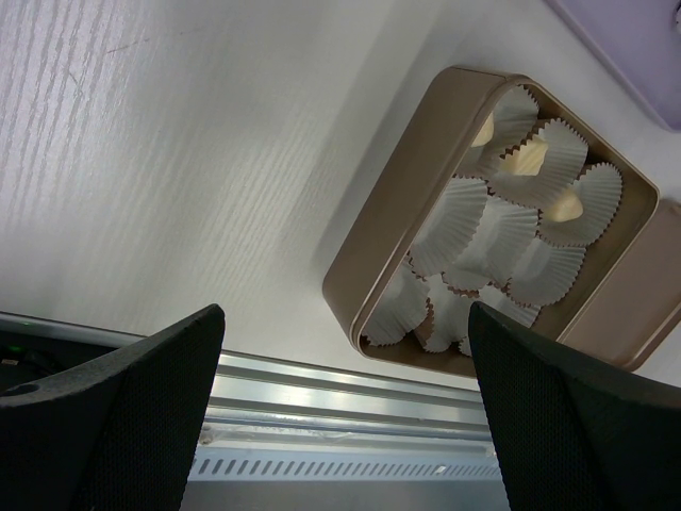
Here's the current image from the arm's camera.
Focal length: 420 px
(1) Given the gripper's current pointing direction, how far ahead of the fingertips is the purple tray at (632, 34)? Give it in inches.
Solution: 8.7 inches
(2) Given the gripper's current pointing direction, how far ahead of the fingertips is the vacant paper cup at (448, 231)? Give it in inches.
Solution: 4.6 inches
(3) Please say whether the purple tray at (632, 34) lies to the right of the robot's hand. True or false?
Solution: true
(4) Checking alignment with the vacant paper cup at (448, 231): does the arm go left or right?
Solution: right
